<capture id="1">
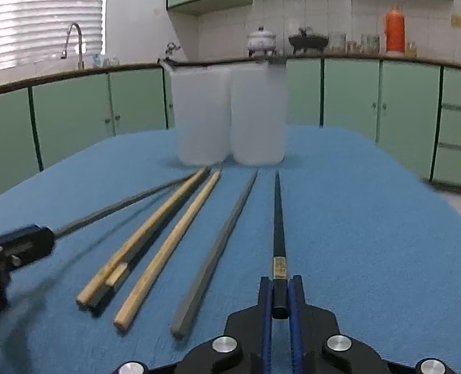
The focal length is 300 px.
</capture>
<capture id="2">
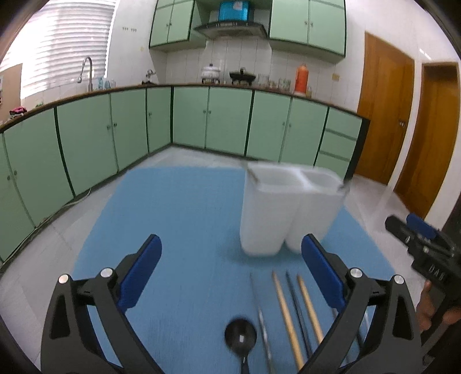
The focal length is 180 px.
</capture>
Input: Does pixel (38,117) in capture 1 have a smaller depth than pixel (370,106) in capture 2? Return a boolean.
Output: True
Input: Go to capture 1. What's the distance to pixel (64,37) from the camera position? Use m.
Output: 1.76m.
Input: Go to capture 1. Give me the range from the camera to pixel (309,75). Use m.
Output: 1.81m.
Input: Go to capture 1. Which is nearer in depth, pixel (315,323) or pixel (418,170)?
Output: Pixel (315,323).
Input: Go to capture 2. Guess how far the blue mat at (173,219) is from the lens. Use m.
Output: 0.31m.
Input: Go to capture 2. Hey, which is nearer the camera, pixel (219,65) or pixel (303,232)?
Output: Pixel (303,232).
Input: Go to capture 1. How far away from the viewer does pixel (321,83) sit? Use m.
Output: 1.78m.
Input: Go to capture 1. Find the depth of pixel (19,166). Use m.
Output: 1.26m.
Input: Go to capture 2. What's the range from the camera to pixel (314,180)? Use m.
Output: 0.26m.
